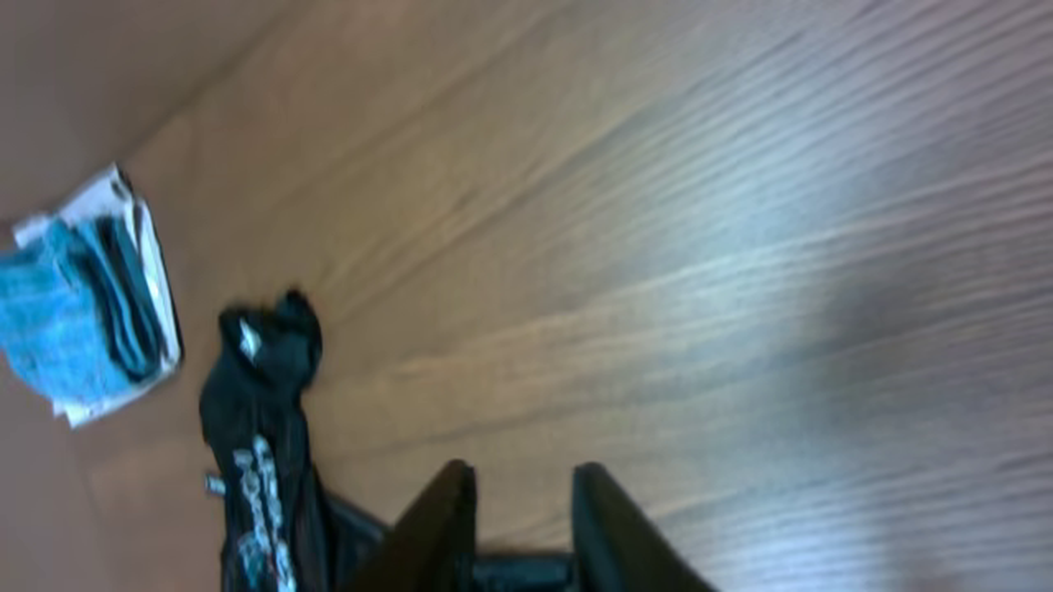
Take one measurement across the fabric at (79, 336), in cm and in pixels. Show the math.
Actual size ≈ 21.6 cm
Opposite edges: (45, 232), (100, 398)
Size in the image = sqrt((100 - 45)^2 + (398 - 232)^2) = 175 px
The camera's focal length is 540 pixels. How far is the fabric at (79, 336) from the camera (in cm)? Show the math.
Depth = focal length * actual size / size in the image = 540 * 21.6 / 175 = 66.7 cm
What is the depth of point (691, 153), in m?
0.37
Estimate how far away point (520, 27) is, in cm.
42.2
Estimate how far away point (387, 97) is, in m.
0.49
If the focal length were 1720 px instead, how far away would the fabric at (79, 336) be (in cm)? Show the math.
Depth = focal length * actual size / size in the image = 1720 * 21.6 / 175 = 212.3 cm
